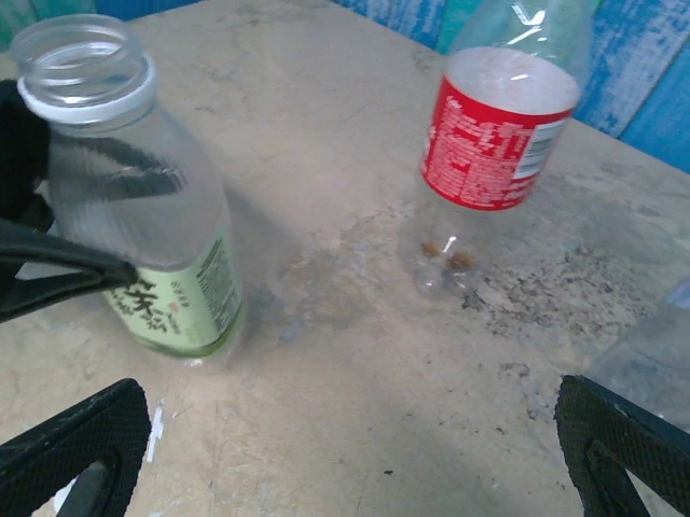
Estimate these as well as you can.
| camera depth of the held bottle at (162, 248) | 0.18 metres |
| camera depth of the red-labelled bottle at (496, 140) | 0.21 metres |
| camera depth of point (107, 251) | 0.17 metres |
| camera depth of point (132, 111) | 0.14 metres |
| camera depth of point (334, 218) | 0.38 metres |
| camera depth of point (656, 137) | 0.48 metres |
